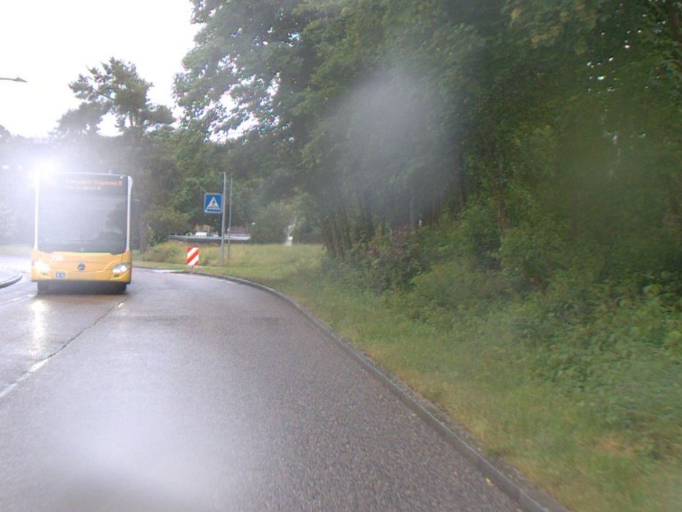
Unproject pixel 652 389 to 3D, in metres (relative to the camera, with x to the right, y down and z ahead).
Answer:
(2.02, 0.83, 7.95)

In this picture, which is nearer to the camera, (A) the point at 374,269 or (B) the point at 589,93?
(B) the point at 589,93

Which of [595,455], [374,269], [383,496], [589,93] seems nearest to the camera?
[383,496]

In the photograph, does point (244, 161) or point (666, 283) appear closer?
point (666, 283)

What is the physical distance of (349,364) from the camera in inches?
557

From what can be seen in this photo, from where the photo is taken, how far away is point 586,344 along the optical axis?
1328 centimetres

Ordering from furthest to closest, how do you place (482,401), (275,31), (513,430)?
(275,31), (482,401), (513,430)

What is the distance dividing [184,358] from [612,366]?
19.3 ft

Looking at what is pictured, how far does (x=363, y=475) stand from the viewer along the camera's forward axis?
767 cm

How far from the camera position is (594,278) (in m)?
14.6

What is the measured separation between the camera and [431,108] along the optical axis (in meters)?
20.2

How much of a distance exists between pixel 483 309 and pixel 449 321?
1.11m

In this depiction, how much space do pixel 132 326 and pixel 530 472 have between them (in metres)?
12.8

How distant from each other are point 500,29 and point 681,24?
2.65 meters

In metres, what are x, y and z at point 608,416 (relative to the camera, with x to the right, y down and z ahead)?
(1.96, 1.12, 8.97)

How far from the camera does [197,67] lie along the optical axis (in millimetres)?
33948

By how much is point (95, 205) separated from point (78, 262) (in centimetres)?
149

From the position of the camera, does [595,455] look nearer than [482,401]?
Yes

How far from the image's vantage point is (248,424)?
9498 mm

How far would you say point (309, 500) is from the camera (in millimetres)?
6932

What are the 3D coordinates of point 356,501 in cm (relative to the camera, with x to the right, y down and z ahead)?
(9, 136, 700)

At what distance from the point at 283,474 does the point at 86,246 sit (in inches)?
929

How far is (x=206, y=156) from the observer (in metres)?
38.8
